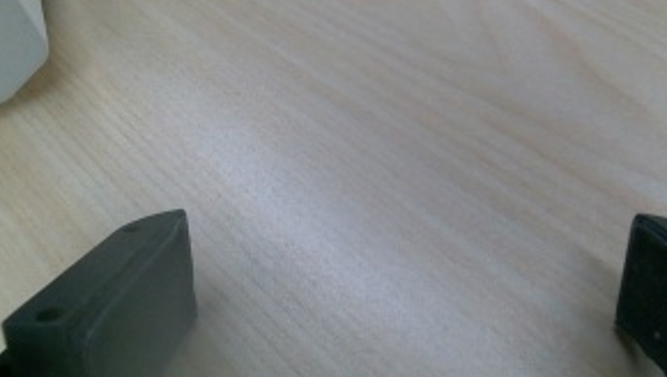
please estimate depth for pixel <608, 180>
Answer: about 11 cm
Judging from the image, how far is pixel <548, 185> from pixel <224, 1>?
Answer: about 10 cm
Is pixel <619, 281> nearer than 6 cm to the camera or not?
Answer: no
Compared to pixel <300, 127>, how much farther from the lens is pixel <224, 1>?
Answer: about 2 cm
